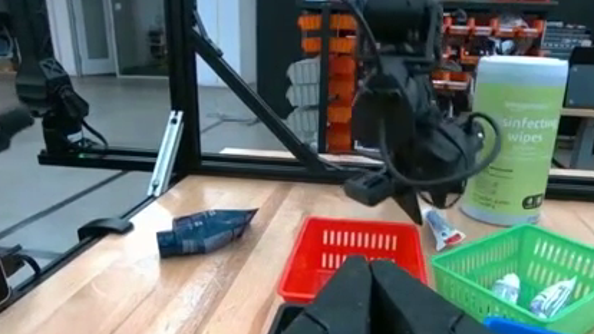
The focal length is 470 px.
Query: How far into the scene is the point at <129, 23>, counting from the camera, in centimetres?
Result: ~479.1 cm
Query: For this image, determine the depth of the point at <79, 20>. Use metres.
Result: ~4.821 m
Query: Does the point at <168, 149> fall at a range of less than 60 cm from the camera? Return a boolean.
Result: false
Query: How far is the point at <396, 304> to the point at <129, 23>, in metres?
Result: ~5.206 m
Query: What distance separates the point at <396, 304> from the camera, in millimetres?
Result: ~76 mm
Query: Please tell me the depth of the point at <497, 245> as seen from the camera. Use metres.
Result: ~0.452 m
